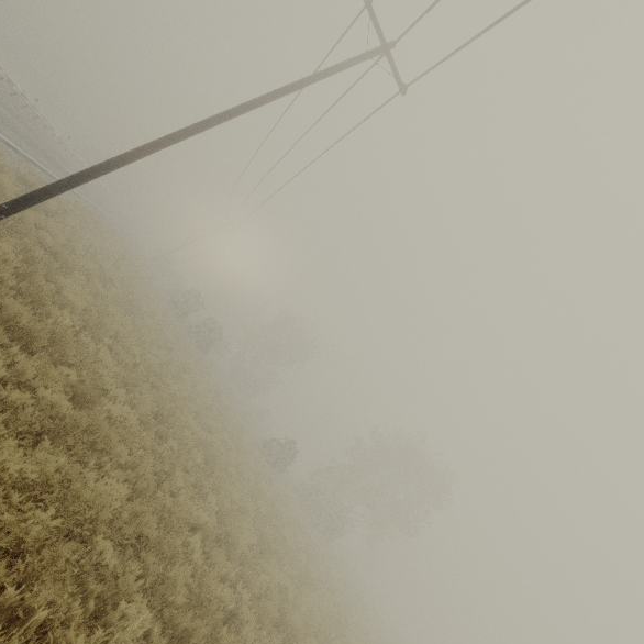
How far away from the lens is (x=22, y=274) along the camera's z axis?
7.98 m

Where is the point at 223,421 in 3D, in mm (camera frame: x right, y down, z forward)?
(-5478, 5559, 19554)

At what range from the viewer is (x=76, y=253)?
13320 millimetres

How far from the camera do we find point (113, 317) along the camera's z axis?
12.1 m

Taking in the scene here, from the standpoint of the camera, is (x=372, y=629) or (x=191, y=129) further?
(x=372, y=629)

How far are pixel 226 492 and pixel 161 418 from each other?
368 centimetres

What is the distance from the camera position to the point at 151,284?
31.6m

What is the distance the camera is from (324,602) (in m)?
13.9

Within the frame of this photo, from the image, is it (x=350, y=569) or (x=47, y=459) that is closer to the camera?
(x=47, y=459)

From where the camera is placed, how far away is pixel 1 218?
8285 mm

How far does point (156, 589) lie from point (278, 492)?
57.4 feet

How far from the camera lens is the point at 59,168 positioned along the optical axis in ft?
77.4

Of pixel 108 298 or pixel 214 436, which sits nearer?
pixel 108 298

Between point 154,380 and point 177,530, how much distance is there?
22.7ft

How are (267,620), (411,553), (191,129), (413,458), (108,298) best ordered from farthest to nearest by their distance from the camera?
(411,553) → (413,458) → (108,298) → (191,129) → (267,620)

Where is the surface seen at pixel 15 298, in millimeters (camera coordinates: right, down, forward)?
(-6279, -469, 7325)

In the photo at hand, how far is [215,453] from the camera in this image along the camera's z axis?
1398 centimetres

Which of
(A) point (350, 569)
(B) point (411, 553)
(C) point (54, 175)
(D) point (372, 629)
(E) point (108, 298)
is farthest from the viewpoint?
(B) point (411, 553)

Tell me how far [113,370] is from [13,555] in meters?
5.43
